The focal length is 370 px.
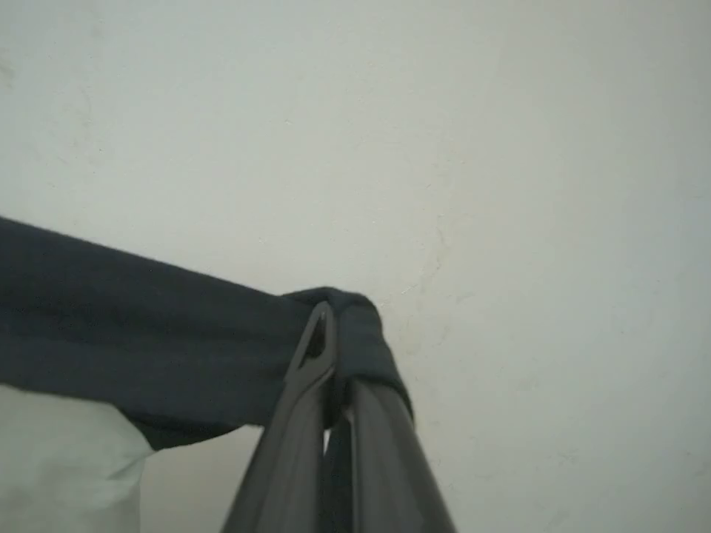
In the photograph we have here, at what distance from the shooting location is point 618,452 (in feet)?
1.130

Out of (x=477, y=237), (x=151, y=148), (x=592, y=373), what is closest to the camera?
(x=151, y=148)

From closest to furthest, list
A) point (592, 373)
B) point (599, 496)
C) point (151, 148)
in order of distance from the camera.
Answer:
point (151, 148), point (592, 373), point (599, 496)

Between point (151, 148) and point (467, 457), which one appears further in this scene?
point (467, 457)

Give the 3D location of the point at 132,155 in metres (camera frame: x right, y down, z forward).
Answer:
(-0.140, -0.070, 0.220)

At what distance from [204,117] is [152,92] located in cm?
3.3

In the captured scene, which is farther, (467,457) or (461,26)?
(467,457)

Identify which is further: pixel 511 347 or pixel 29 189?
pixel 511 347

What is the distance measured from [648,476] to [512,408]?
0.187 meters

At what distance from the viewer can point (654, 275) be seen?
0.278 metres

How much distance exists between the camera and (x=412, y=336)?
0.918ft

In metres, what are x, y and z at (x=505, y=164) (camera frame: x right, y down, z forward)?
(0.098, -0.067, 0.245)

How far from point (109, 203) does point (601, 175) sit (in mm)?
336

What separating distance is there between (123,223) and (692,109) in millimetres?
471

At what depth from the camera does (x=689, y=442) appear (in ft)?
1.139

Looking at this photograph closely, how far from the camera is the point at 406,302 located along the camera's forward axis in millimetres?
269

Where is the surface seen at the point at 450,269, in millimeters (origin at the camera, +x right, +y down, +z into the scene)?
(67, 3, 263)

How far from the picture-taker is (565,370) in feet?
0.994

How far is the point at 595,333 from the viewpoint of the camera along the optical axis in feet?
0.958

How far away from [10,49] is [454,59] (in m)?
0.278

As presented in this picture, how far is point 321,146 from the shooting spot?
0.228 meters

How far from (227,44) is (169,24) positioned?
3.4 centimetres

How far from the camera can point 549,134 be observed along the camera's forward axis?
0.858 ft
